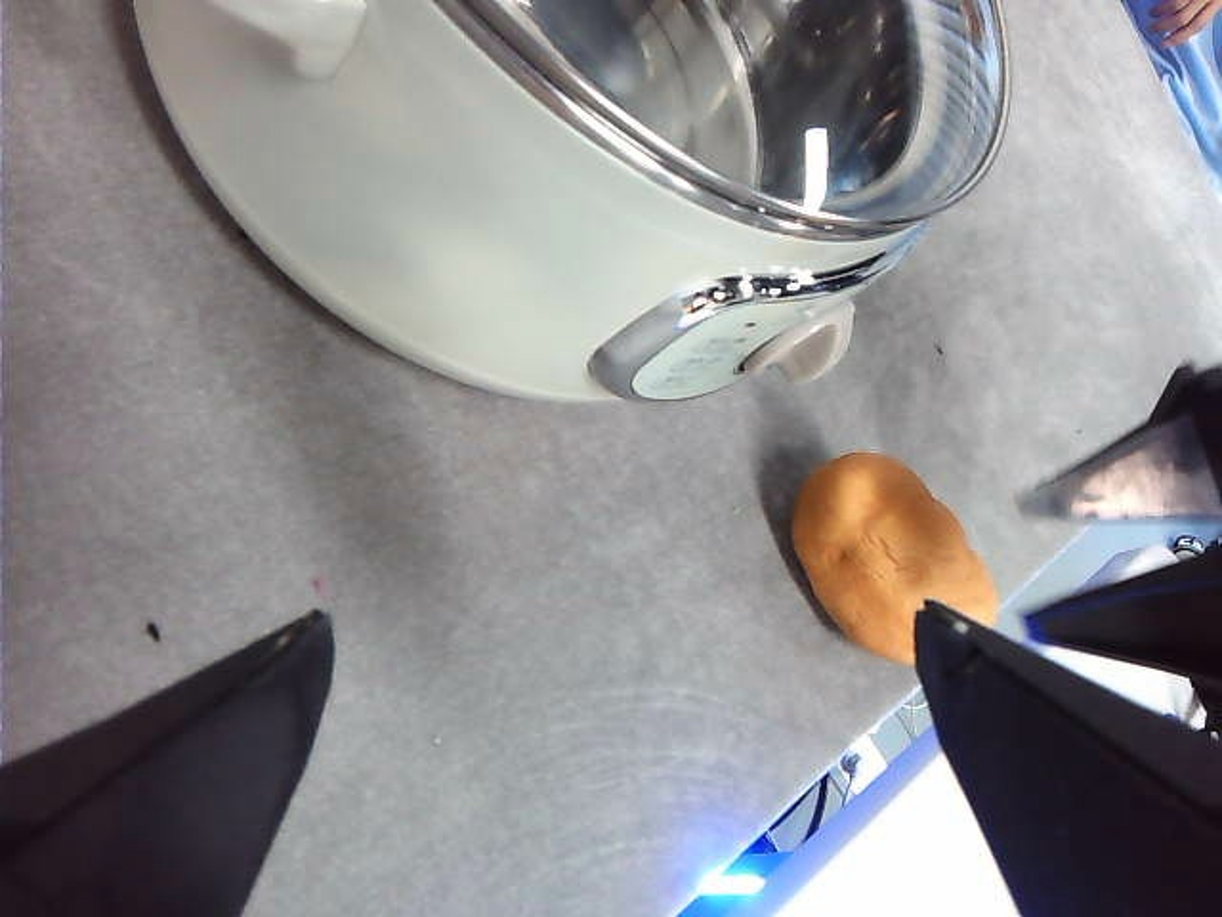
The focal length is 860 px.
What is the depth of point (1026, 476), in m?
0.47
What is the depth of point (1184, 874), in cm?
8.0
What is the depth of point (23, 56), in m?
0.25
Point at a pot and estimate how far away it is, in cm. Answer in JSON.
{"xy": [480, 230], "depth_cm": 20.5}
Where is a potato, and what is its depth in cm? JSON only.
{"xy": [892, 554], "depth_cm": 33.6}
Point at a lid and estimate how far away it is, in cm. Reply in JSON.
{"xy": [802, 98], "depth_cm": 33.5}
